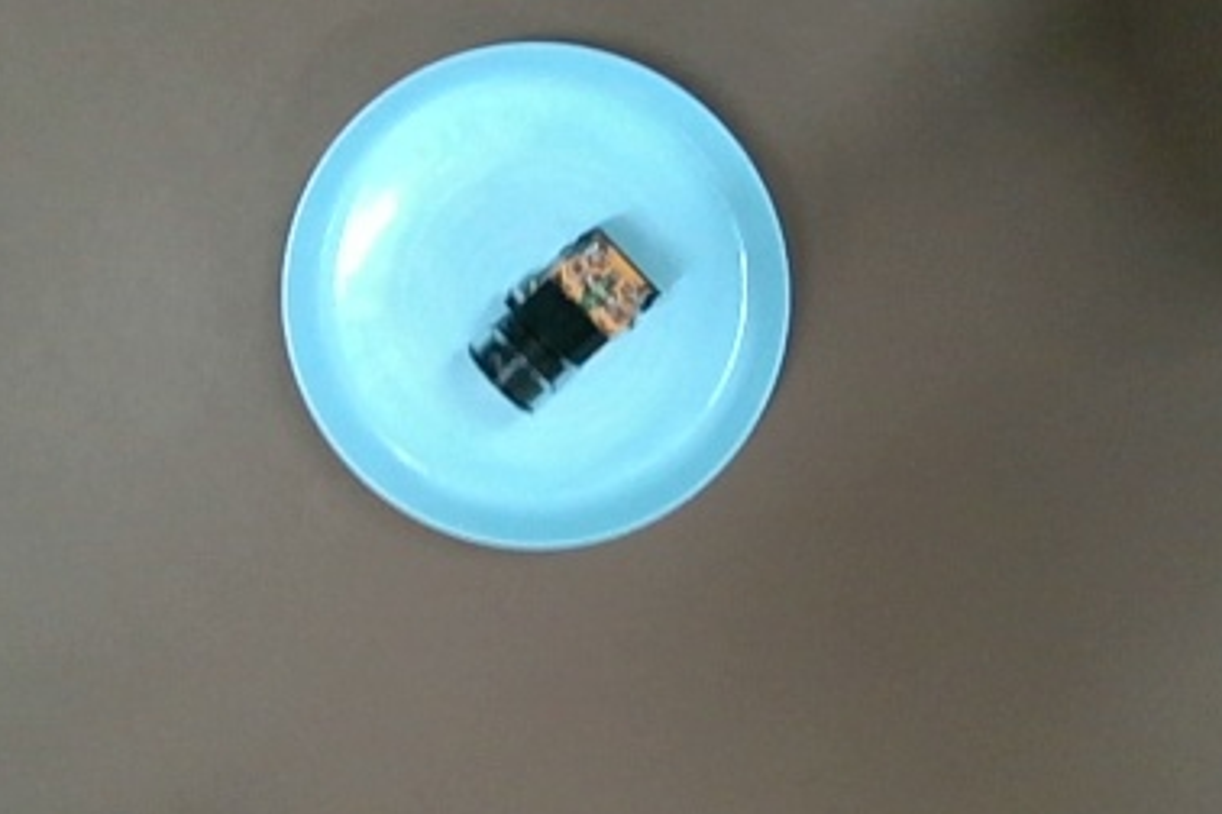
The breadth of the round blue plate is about 185 millimeters.
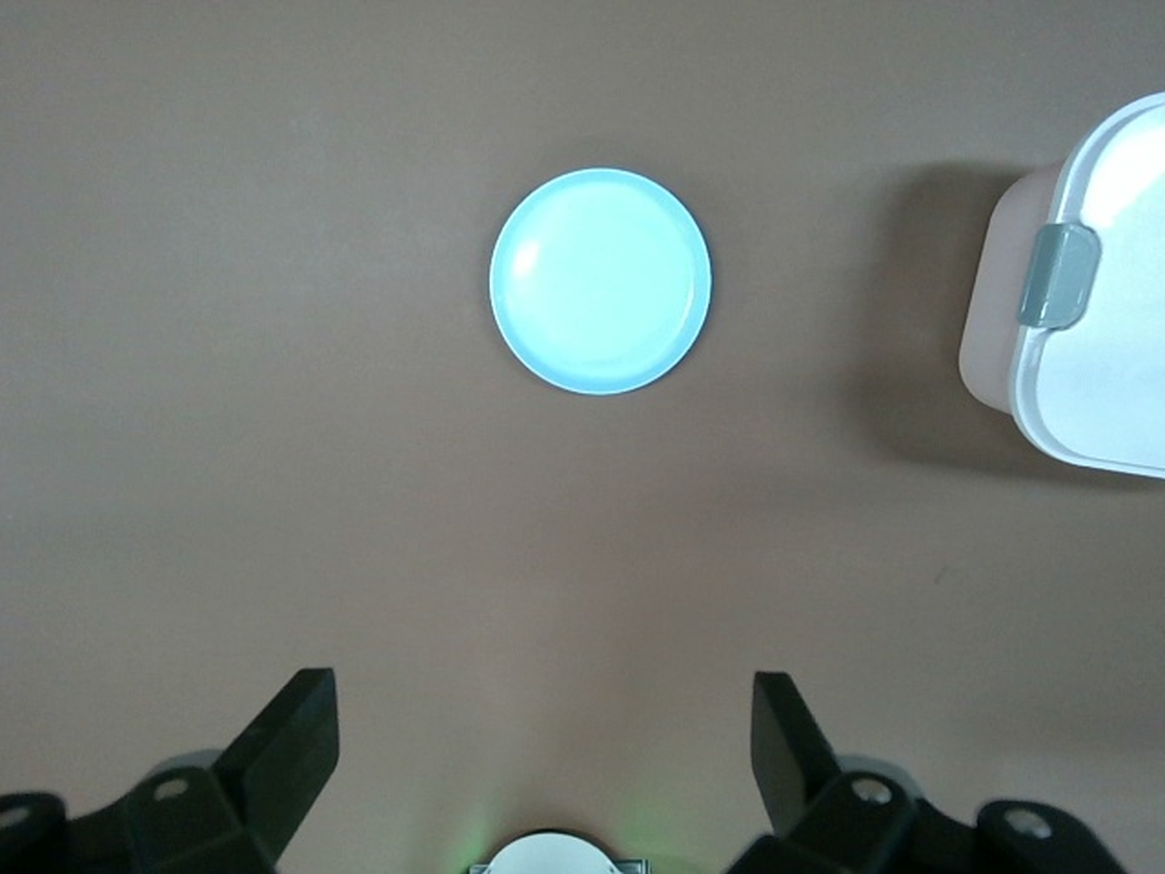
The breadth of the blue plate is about 186 millimeters.
